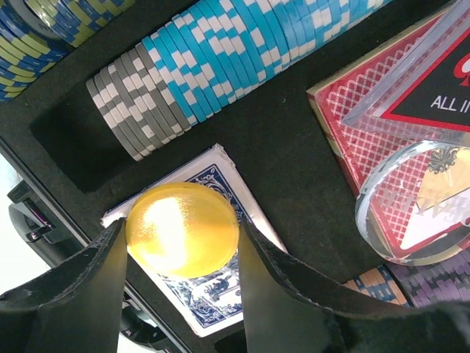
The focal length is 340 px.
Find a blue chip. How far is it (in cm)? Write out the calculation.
Position in the image: (178, 46)
Edge pixels: (168, 23), (209, 117)
Span in the image = sqrt((209 - 168)**2 + (117 - 23)**2) = 103 px
Real span ~ 3.7 cm
Depth = focal length * real span / span in the image = 340 * 3.7 / 103 = 12.2 cm
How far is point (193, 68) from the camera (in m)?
0.120
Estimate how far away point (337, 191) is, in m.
0.158
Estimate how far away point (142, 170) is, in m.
0.154
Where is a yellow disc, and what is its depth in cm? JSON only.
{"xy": [183, 228], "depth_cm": 14.1}
